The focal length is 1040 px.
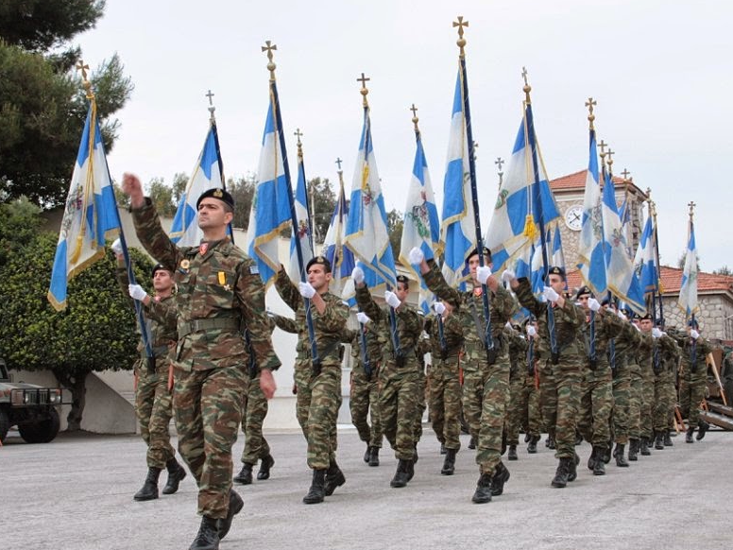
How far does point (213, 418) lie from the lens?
20.1ft

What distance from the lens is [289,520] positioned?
7.50 meters

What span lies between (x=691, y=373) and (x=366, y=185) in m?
7.87

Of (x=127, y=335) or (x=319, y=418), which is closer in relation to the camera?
(x=319, y=418)

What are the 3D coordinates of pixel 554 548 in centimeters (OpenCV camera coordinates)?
(109, 158, 600)

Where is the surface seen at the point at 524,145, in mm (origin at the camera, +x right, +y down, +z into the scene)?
(1749, -1436, 11523)

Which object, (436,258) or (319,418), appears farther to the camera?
(436,258)

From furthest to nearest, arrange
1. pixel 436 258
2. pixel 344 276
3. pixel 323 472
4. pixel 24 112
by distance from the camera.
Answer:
pixel 24 112, pixel 344 276, pixel 436 258, pixel 323 472

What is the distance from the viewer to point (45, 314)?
2320 cm

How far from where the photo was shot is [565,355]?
10.1 m

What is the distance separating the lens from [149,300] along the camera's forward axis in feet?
28.8

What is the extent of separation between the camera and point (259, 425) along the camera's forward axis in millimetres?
10247

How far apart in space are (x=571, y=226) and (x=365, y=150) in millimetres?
35156

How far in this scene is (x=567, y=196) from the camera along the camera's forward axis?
48.3 m

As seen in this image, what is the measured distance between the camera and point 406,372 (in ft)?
34.3

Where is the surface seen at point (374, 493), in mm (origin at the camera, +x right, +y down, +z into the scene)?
(72, 1957, 9315)

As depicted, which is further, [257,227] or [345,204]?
[345,204]

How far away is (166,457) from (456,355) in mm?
4155

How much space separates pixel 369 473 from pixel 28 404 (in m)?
10.9

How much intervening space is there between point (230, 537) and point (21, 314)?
18.4 metres

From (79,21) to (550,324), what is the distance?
2441cm

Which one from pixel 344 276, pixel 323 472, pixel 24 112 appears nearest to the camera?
pixel 323 472

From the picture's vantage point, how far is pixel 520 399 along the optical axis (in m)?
14.7
